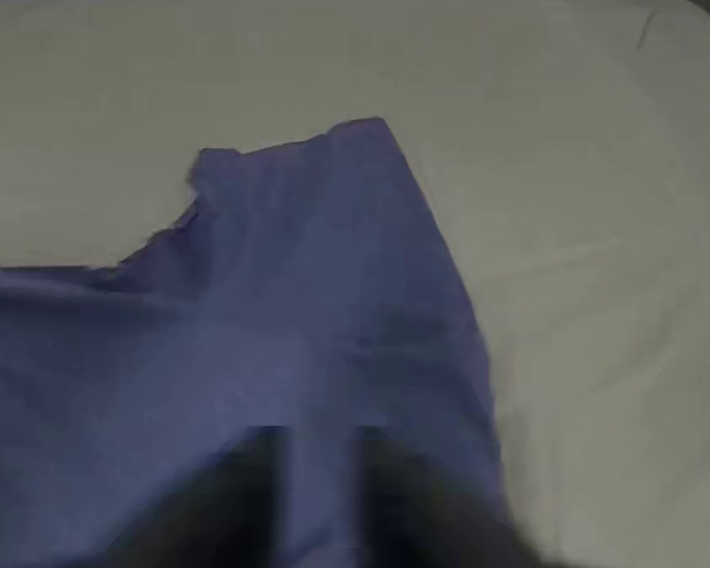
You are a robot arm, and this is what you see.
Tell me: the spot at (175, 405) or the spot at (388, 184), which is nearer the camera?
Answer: spot at (175, 405)
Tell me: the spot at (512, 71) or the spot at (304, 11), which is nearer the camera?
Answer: spot at (512, 71)
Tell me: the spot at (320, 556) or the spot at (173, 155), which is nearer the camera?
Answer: spot at (320, 556)
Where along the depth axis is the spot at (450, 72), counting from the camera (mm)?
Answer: 464
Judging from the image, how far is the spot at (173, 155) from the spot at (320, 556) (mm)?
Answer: 328
